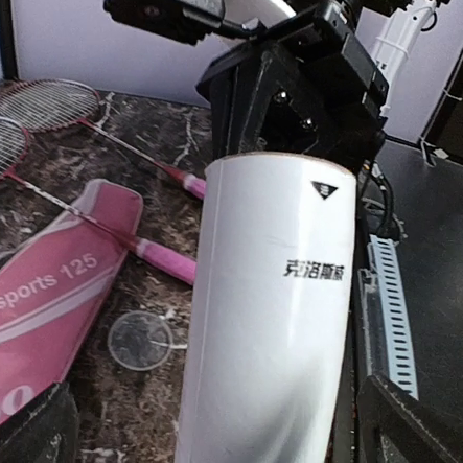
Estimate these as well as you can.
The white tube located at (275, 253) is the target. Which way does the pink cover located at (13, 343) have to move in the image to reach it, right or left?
Right
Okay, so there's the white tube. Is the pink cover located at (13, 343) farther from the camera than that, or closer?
Farther
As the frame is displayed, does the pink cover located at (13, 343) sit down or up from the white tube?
Down
